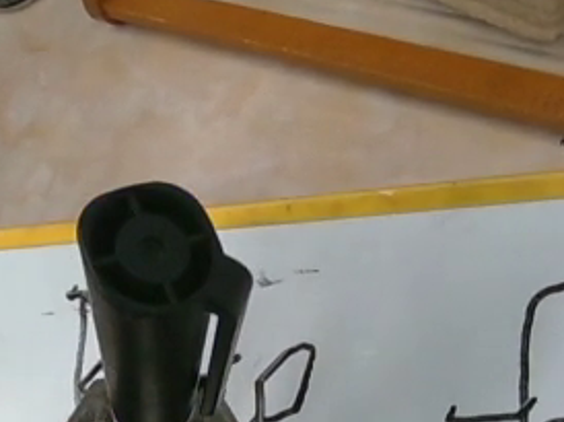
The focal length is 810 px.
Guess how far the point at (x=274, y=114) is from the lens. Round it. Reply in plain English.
In this image, the depth of the point at (x=274, y=114) is roughly 16 in.

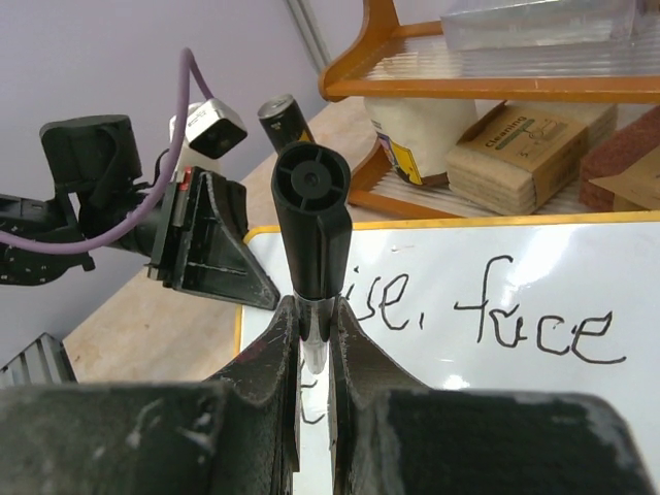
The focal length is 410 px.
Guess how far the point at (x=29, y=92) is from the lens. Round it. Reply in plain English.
In this image, the depth of the point at (x=29, y=92) is roughly 22 in.

